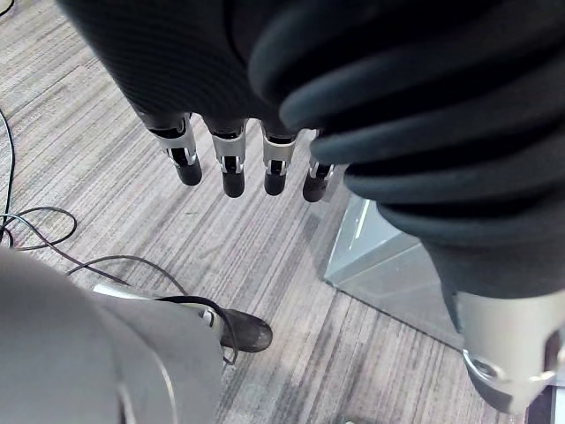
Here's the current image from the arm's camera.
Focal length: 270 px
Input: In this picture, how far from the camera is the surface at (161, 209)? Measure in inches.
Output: About 23.3 in.
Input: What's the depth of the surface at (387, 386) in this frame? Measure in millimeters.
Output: About 541 mm.
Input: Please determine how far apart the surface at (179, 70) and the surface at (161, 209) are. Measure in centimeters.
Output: About 56.1 cm.
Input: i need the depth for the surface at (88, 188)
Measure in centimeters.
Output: About 58.6 cm.
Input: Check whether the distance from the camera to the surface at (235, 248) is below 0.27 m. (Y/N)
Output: N.
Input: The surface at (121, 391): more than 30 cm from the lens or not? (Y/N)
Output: N.
